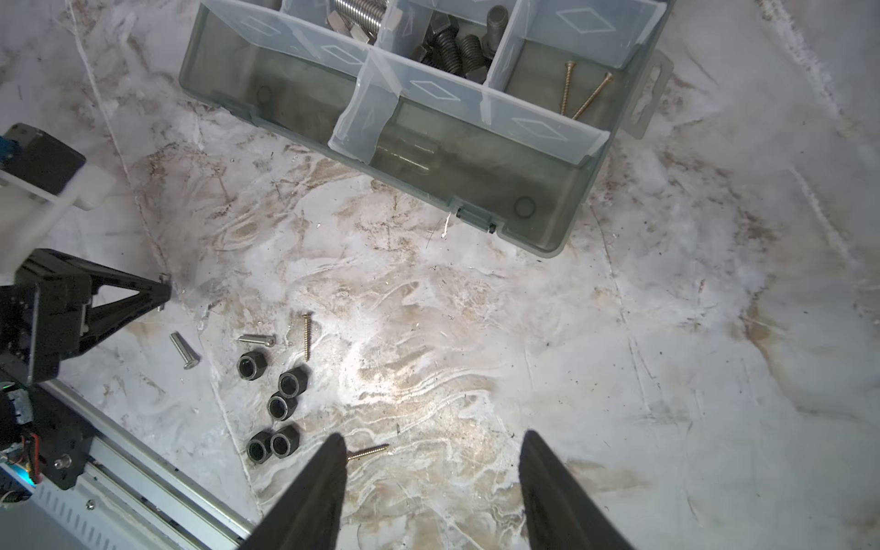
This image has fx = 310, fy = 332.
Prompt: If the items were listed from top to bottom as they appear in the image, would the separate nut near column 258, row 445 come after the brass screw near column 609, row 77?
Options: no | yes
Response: yes

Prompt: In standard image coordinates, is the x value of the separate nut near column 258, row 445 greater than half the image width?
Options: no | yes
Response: no

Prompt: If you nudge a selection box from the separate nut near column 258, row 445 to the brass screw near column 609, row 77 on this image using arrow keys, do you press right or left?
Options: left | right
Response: right

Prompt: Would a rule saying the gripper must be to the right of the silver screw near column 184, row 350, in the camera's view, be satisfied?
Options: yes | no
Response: yes

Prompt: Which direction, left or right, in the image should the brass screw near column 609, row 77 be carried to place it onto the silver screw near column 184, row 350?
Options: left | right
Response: left

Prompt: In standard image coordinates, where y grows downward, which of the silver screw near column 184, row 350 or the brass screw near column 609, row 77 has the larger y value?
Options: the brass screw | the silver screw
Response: the silver screw

